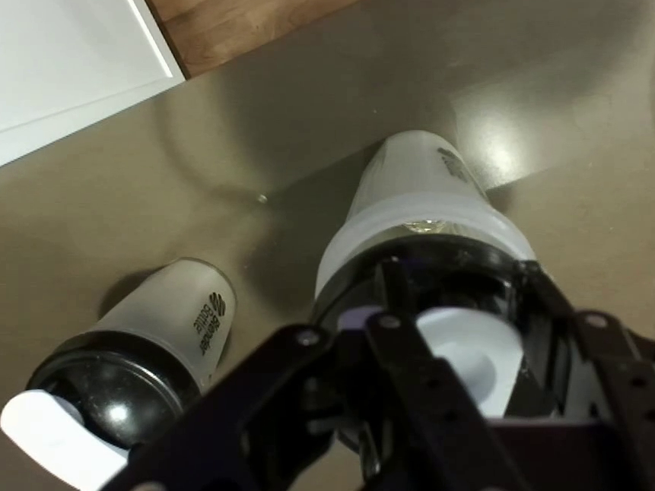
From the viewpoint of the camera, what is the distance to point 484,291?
0.167 metres

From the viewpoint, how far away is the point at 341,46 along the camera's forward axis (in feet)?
1.168

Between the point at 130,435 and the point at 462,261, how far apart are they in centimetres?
21.1

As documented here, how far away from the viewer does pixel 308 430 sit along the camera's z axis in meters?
0.119

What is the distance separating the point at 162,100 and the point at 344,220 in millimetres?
148

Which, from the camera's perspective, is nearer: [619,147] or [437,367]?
[437,367]

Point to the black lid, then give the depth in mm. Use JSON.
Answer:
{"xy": [453, 270], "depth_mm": 169}

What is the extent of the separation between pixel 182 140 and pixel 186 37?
3.398ft

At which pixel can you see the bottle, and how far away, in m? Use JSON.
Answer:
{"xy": [404, 174], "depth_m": 0.260}

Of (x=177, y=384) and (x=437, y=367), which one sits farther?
(x=177, y=384)

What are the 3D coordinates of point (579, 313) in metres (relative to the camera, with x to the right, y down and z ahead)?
(0.061, 0.017, 0.132)

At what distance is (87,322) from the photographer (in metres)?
0.463

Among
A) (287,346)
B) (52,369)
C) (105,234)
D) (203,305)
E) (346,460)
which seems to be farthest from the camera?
(346,460)

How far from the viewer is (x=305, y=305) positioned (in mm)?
435

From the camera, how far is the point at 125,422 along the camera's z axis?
11.56 inches

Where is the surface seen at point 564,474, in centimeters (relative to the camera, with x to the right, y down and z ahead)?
(3.7, 3.5, 8.4)

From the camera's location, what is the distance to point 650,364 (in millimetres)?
101

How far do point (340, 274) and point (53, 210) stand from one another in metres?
0.317

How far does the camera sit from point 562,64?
345 millimetres
